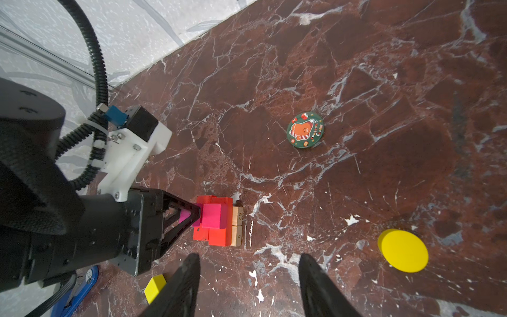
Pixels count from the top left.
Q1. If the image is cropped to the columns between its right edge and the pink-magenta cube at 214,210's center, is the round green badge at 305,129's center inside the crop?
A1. Yes

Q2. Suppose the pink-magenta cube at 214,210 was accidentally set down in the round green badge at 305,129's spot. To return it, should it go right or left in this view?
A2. Left

